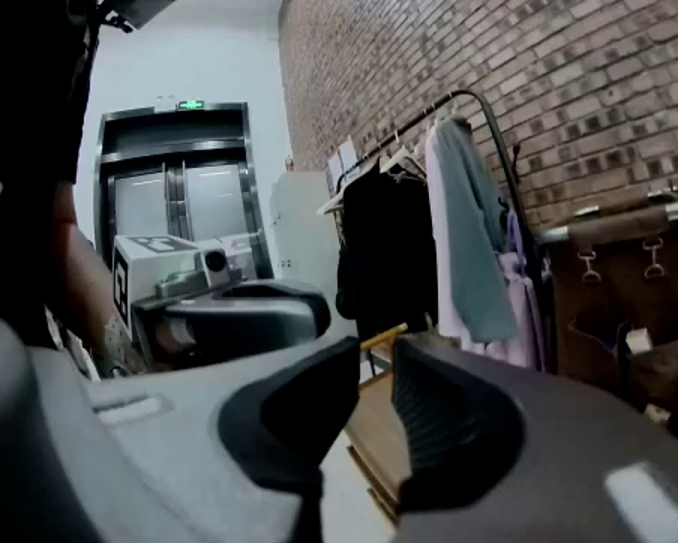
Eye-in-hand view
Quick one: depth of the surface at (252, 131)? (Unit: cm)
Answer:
The camera is 262.0 cm from the surface at (252, 131).
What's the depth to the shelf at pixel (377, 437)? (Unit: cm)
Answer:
The shelf at pixel (377, 437) sits about 51.2 cm away.
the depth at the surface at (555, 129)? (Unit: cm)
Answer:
It's 43.3 cm away.
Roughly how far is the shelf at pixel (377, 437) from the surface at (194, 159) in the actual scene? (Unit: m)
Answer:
They're about 3.452 m apart.
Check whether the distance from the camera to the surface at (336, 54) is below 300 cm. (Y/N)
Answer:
Y.
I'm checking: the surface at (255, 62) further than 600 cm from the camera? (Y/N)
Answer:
N.
